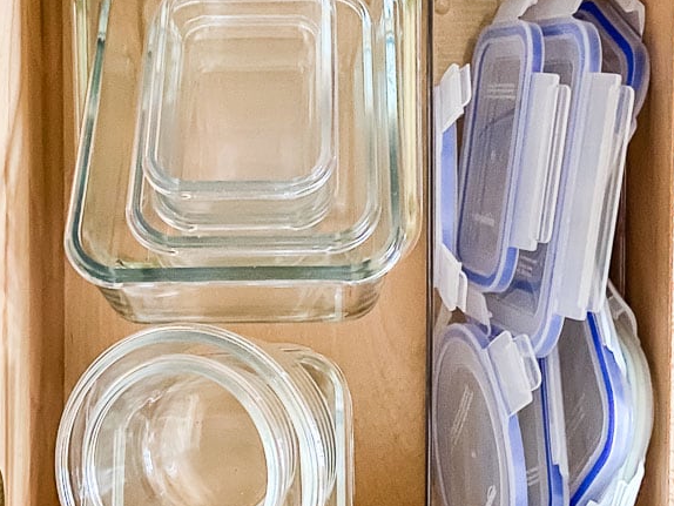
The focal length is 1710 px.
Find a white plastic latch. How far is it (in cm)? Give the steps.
Position in the image: (449, 167)
Endpoints: (449, 309), (453, 63)
Span in pixels = √((453 - 449)² + (309 - 63)²) = 246 px
Real span ≈ 12.7 cm
Distance = focal length × real span / span in pixels = 1710 × 12.7 / 246 = 88.3 cm
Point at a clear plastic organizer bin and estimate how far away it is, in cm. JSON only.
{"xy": [503, 215], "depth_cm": 83.9}
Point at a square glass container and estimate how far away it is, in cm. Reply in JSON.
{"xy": [362, 133], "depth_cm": 83.7}
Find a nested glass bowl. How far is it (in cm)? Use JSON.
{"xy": [208, 484], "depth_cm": 83.3}
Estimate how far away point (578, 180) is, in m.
0.79
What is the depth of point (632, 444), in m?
0.77
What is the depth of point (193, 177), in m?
0.84
